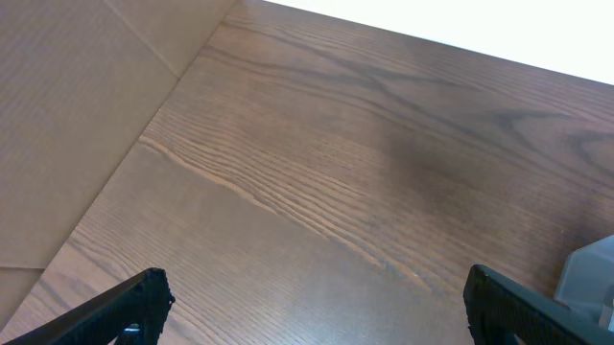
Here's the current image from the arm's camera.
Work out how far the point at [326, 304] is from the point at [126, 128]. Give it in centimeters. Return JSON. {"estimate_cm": 42.1}
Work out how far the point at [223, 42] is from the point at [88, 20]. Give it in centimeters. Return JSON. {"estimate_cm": 22.2}
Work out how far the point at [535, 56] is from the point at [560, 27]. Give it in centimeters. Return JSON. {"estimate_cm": 5.8}
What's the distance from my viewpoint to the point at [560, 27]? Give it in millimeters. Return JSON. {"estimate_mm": 450}
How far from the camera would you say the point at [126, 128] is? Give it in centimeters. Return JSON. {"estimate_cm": 51.2}
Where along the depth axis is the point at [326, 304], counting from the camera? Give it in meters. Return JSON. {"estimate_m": 0.385}
